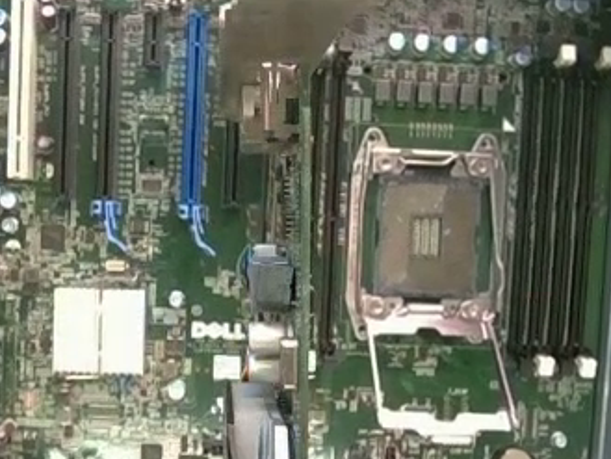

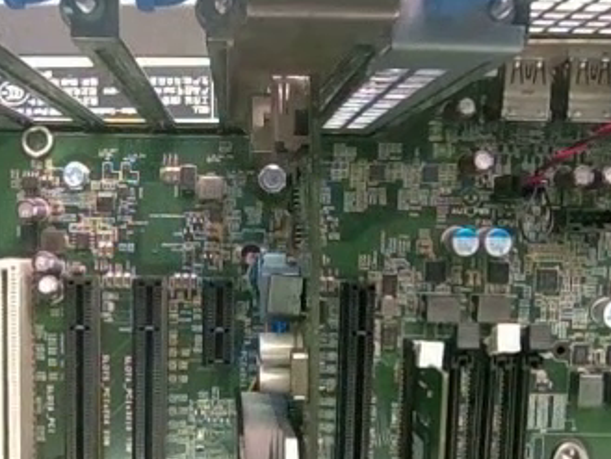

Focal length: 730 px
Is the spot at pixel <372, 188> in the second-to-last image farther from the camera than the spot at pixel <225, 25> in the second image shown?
yes
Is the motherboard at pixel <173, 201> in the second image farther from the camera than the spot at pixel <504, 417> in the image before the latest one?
no
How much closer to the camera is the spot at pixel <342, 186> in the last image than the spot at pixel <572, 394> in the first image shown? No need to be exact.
156 millimetres
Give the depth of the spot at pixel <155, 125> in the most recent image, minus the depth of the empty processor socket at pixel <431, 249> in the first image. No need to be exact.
-161 millimetres
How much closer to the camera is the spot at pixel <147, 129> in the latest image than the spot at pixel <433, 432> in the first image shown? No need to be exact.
101 millimetres
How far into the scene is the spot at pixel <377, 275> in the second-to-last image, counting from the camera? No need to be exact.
363 millimetres
